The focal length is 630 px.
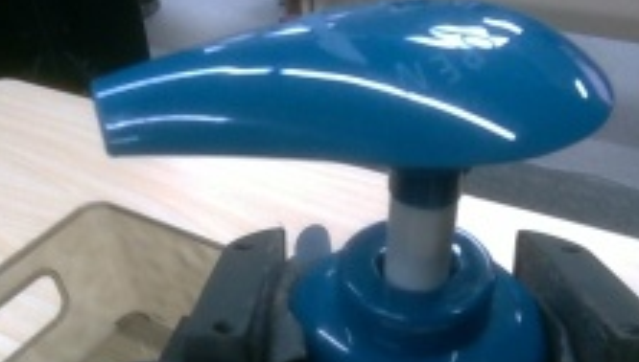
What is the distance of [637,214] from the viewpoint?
4.871ft

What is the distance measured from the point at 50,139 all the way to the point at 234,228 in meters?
0.206

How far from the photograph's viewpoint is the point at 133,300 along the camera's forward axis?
1.120 feet

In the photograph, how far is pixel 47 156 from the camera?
19.70 inches

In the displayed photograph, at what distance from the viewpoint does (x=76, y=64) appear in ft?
4.990

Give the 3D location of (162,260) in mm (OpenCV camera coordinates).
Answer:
(-78, 40, 311)

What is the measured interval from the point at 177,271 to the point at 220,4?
264.4 cm

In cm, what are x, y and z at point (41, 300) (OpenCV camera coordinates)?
(-16.1, 7.0, 36.4)

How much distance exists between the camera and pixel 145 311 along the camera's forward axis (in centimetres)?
34.4

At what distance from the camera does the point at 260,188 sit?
44.8 centimetres

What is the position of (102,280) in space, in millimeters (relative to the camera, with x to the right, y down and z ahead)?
(-111, 51, 321)

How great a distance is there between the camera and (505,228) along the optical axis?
0.397 m

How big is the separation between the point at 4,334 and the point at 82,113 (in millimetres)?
258

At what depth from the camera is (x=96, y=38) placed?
148.1 cm

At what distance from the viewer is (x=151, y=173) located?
1.550 ft
